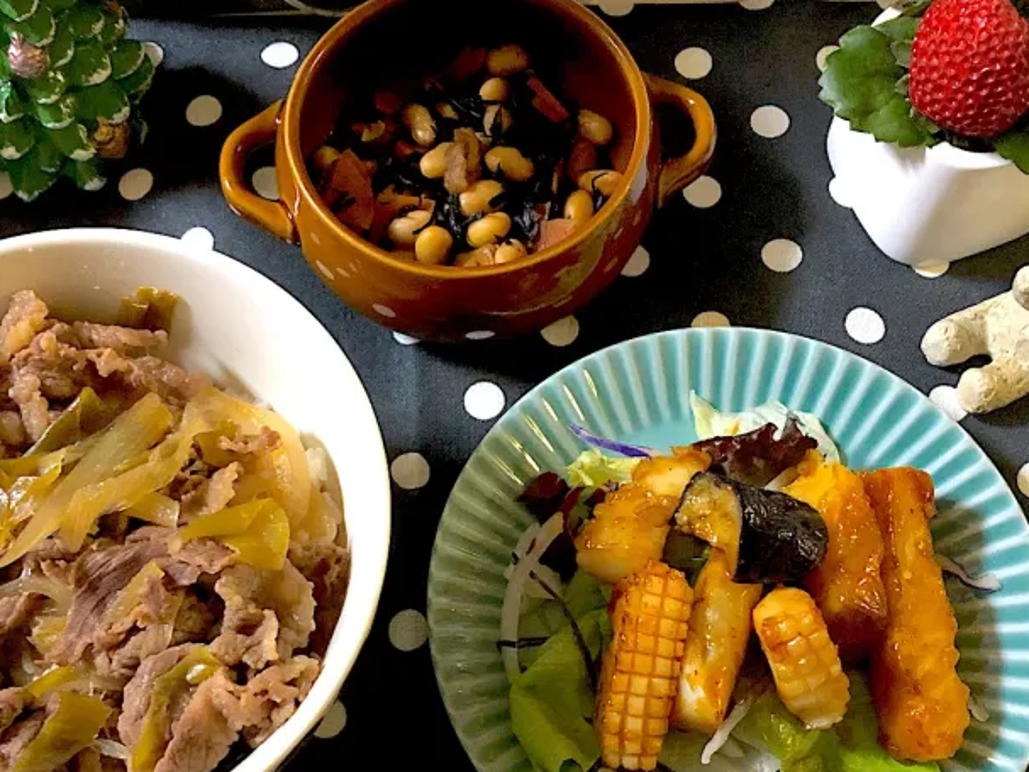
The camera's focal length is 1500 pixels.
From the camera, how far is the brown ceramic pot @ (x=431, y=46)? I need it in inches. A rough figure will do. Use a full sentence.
From the lens, the brown ceramic pot @ (x=431, y=46) is about 17 inches away.
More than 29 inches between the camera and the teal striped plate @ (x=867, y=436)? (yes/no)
no
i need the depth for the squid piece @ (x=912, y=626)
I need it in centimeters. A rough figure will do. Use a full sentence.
Seen from the camera, the squid piece @ (x=912, y=626) lies at a depth of 36 centimeters.
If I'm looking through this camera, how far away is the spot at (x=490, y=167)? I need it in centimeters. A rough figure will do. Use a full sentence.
The camera sees the spot at (x=490, y=167) at a depth of 41 centimeters.
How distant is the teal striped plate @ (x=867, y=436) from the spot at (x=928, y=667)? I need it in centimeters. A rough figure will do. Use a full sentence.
The estimated distance from the teal striped plate @ (x=867, y=436) to the spot at (x=928, y=667) is 7 centimeters.
